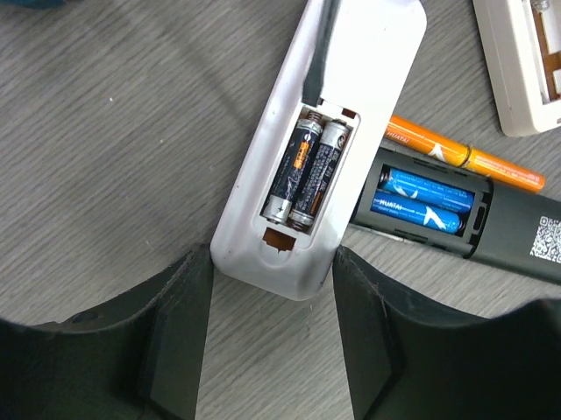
Question: whether the point at [16, 113] is farther from the viewer than the black remote control at [517, 231]
Reply YES or NO.
Answer: NO

Question: Which is farther out, the grey tabletop at [106, 157] or the point at [388, 262]?
Answer: the point at [388, 262]

Question: how far away is the white remote control at [368, 61] from the camera in this shot
Measure in cm.
Answer: 13.0 cm

Question: For this image, is the camera closer to the point at [391, 220] or not, when compared with the point at [168, 316]? Reply YES or NO.
Answer: NO

Question: What's the distance to the point at [468, 16] from the camera position in cm?
Answer: 15.9 cm

